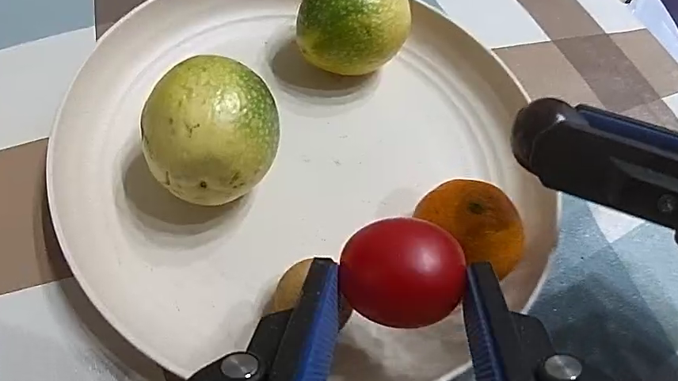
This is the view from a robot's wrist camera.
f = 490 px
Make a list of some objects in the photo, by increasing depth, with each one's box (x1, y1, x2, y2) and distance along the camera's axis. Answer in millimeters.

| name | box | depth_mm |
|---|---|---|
| yellow green round fruit | [140, 55, 280, 206] | 136 |
| small brown potato | [269, 257, 352, 326] | 141 |

